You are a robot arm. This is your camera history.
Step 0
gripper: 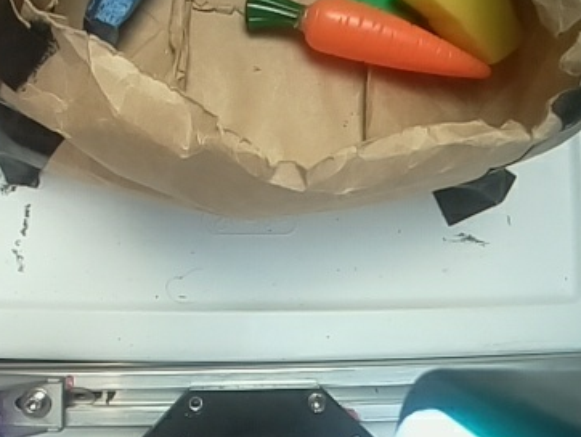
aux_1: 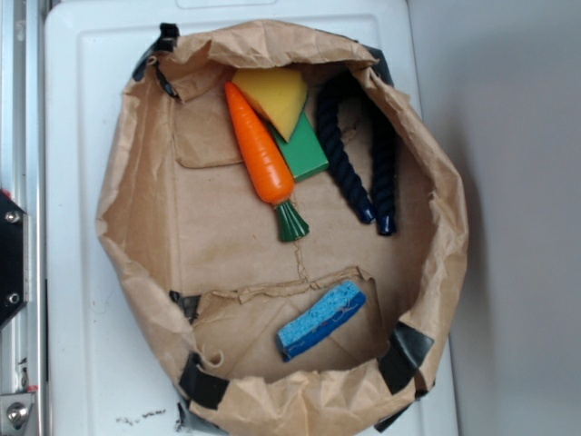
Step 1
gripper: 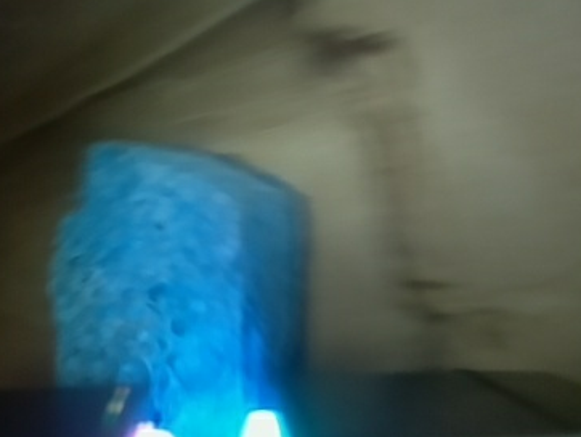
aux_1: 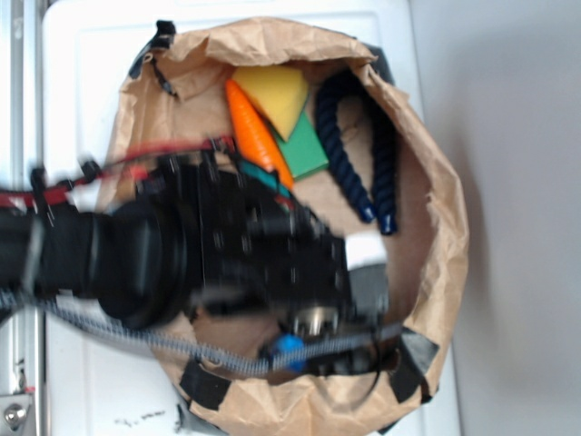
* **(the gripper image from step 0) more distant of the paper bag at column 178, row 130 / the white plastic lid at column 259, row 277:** white plastic lid
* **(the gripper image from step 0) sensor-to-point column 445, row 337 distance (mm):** 299
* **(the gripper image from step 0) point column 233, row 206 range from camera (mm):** 180
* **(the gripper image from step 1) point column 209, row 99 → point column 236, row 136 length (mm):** 7
